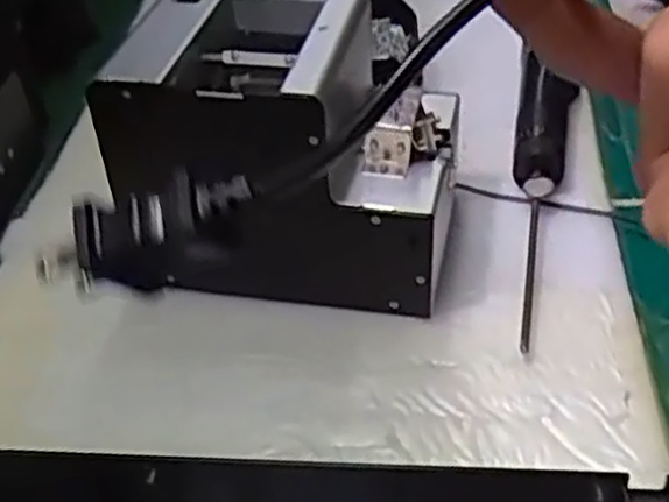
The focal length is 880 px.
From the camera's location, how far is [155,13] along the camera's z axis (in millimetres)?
506

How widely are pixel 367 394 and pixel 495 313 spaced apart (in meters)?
0.090

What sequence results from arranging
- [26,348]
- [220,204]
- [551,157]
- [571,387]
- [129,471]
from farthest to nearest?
1. [551,157]
2. [26,348]
3. [571,387]
4. [129,471]
5. [220,204]

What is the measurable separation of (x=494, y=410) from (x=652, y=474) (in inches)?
3.11

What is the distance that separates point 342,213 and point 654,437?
0.189 meters

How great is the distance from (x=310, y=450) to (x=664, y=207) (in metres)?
0.274

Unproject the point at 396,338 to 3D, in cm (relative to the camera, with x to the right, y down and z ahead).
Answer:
(3.5, 4.9, 49.2)

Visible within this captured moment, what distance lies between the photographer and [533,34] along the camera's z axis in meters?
0.191

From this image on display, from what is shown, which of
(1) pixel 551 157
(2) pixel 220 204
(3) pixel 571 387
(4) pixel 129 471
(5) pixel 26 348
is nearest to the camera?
(2) pixel 220 204

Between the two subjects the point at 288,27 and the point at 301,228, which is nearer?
the point at 301,228

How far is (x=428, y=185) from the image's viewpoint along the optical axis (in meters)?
0.475

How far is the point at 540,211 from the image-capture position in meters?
0.547

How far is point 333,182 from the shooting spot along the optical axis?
1.515 feet

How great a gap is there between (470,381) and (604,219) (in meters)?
0.162

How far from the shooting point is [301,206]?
1.481 feet

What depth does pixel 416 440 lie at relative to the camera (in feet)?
1.425

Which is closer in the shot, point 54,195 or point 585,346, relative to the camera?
point 585,346

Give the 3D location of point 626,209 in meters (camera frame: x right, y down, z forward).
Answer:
(0.191, -0.027, 0.580)

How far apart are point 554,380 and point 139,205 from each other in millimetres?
326

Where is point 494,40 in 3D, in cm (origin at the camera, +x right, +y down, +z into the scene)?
(13.3, -17.6, 73.8)

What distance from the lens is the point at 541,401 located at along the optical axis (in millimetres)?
448

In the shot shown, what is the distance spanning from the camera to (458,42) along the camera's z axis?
28.23 inches

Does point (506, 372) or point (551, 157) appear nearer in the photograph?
point (506, 372)
